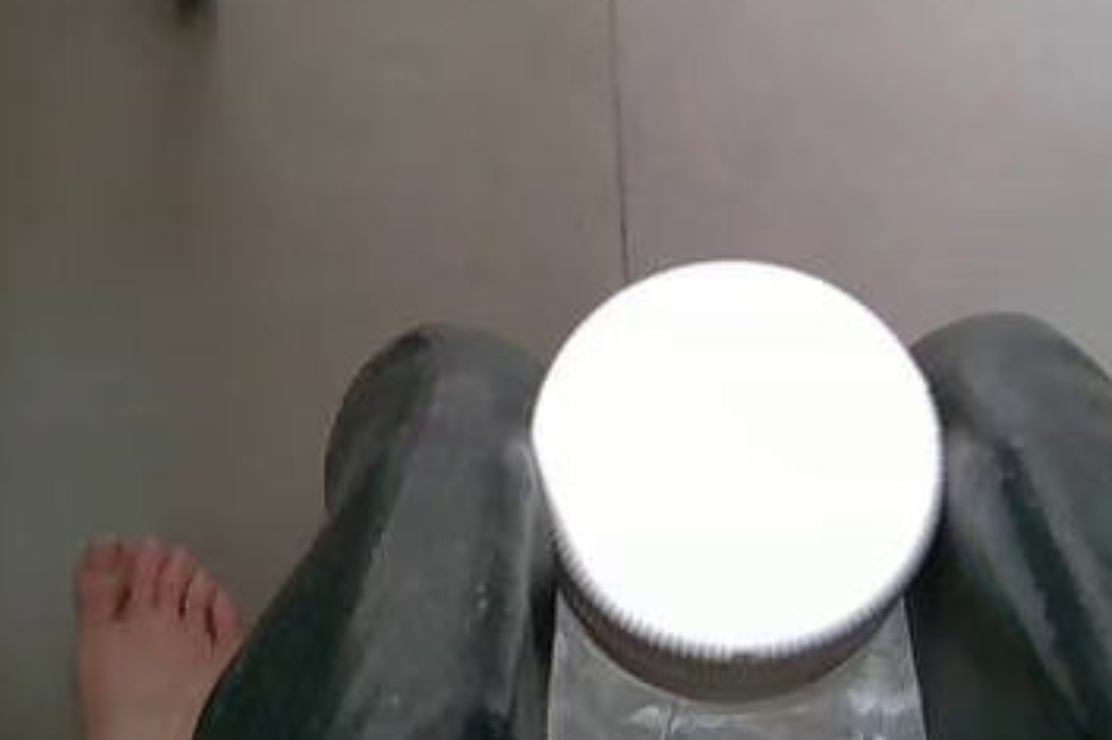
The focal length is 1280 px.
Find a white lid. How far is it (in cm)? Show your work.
Position in the image: (735, 423)
Edge pixels: (690, 265), (800, 680)
Apparent size = sqrt((800 - 690)^2 + (680 - 265)^2) = 429 px
Actual size ≈ 2.9 cm
Distance = focal length * actual size / apparent size = 1280 * 2.9 / 429 = 8.7 cm
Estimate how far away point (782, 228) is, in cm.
62.5
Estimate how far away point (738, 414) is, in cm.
8.5
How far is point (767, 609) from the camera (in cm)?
7.8
